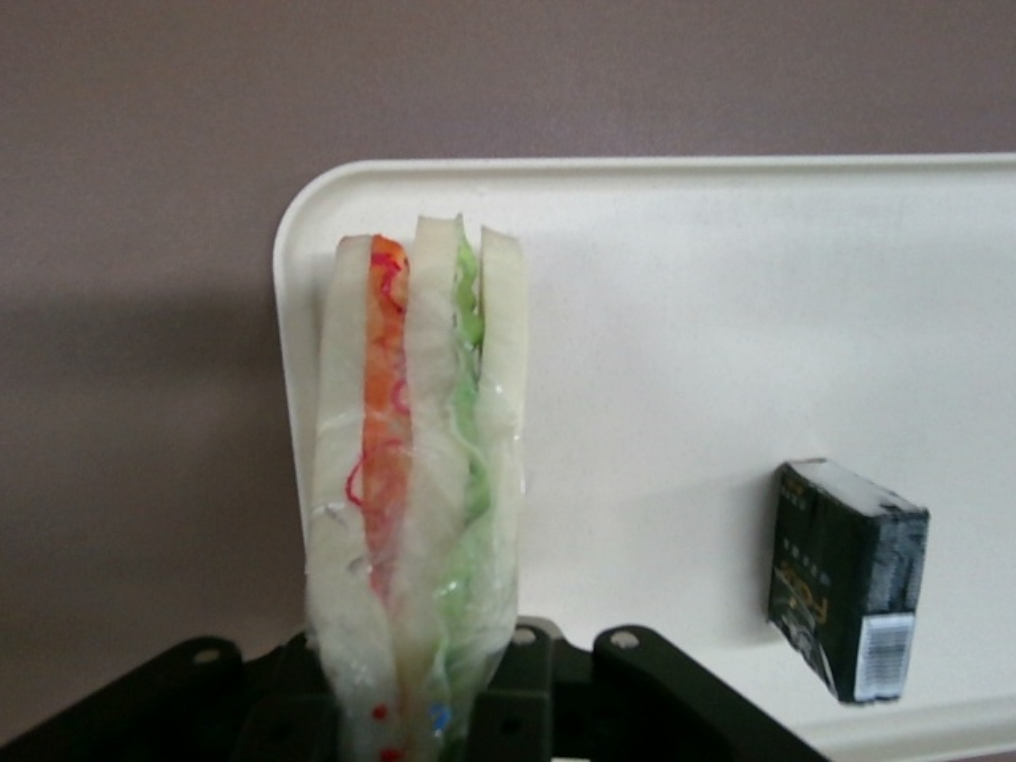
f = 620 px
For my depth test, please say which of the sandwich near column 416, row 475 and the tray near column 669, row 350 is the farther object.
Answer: tray
